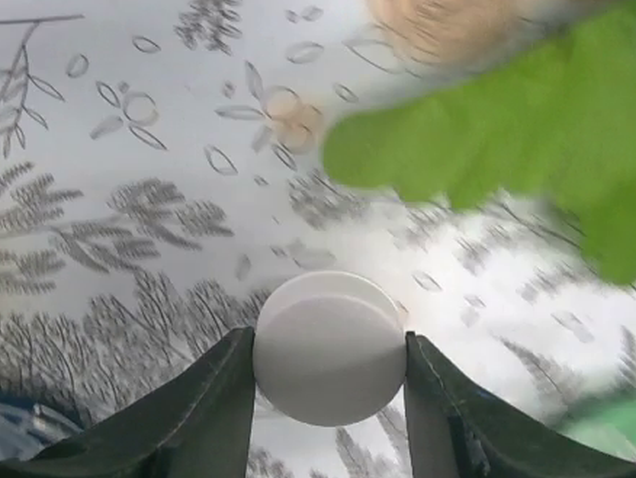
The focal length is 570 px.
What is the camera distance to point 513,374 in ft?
0.62

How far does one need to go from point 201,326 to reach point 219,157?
0.05 meters

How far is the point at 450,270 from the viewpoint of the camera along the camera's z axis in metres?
0.17

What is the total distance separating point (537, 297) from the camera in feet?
0.59

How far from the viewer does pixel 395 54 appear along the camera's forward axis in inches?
5.98

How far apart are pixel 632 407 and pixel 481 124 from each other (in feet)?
0.40

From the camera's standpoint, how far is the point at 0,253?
0.530 feet

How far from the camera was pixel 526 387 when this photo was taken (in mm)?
190

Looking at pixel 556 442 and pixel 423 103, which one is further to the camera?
pixel 423 103

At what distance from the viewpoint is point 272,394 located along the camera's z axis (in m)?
0.14

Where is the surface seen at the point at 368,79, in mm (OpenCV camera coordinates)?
(13, -42, 153)

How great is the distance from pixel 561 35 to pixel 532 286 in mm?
82

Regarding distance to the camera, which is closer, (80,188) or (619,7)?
(619,7)

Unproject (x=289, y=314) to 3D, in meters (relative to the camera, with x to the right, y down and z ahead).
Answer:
(-0.007, 0.018, 0.134)

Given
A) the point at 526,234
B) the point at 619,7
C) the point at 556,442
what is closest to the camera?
the point at 556,442

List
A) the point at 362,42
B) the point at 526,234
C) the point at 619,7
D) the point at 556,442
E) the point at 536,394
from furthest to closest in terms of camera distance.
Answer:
the point at 536,394
the point at 526,234
the point at 362,42
the point at 619,7
the point at 556,442

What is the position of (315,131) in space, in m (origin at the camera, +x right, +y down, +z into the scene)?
(0.000, -0.029, 0.157)

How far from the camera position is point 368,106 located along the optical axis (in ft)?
0.51

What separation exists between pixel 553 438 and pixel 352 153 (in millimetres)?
72

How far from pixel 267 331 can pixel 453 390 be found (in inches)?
2.05

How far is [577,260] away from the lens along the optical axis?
176 mm
